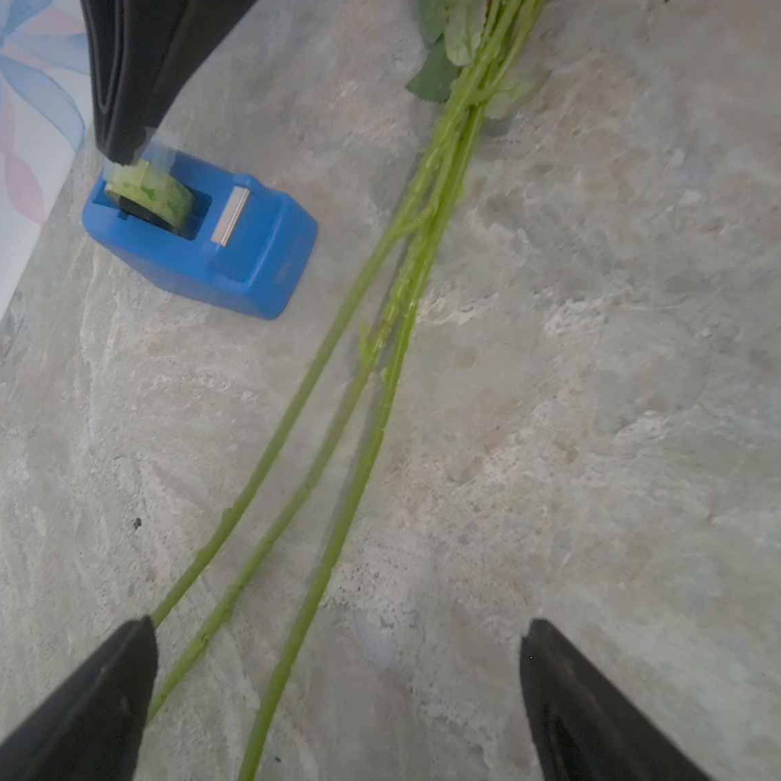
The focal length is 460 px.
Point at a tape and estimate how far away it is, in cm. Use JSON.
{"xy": [151, 193], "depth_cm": 20.8}
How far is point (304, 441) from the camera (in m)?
0.196
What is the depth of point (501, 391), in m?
0.163
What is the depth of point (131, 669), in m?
0.083
